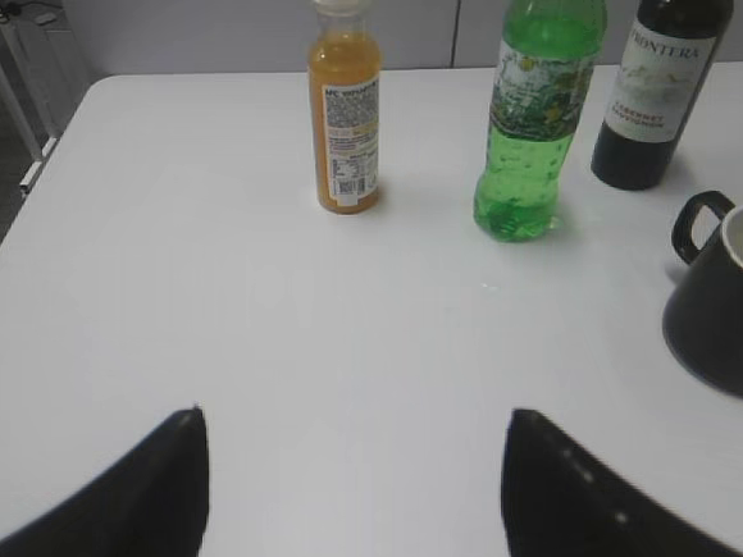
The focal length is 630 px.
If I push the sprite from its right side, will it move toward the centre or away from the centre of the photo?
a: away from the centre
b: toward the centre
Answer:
b
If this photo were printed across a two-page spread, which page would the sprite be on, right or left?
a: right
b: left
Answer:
a
